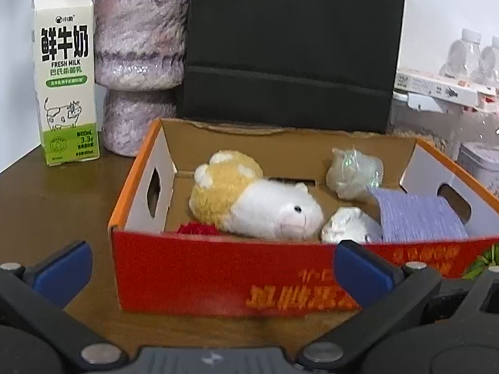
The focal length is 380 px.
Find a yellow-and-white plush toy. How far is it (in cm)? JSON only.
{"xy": [233, 197], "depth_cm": 32.6}
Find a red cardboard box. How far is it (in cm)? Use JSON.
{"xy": [165, 273], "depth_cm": 22.8}
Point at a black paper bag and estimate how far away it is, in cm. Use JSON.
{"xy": [298, 2], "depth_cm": 41.1}
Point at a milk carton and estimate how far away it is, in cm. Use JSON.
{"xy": [61, 2], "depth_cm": 40.4}
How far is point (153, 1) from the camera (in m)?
0.422
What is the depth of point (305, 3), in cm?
41.0
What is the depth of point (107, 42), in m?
0.439
